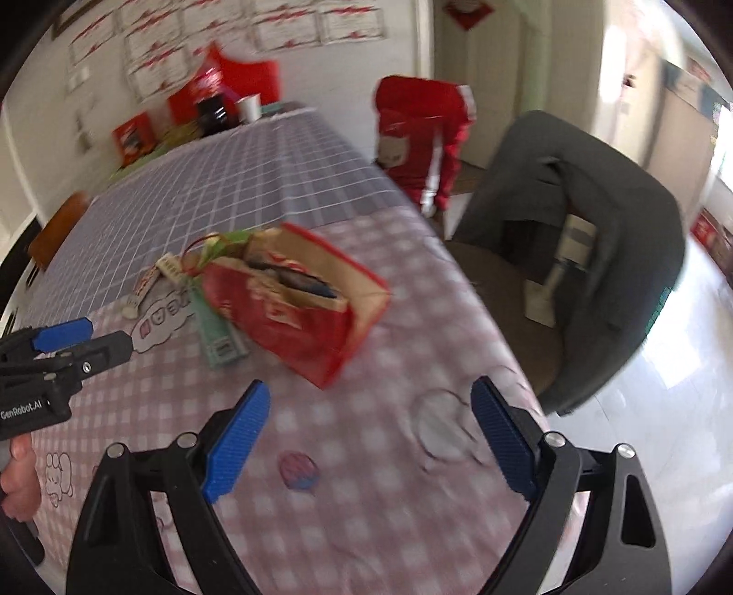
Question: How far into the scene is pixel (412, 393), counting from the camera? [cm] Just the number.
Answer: 16.2

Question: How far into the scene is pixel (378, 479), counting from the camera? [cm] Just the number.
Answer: 13.2

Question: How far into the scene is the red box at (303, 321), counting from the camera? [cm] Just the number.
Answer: 15.8

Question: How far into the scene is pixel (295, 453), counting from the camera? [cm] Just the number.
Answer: 14.3

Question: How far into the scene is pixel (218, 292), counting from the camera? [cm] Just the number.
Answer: 18.5

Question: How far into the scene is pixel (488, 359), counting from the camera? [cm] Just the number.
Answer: 17.0

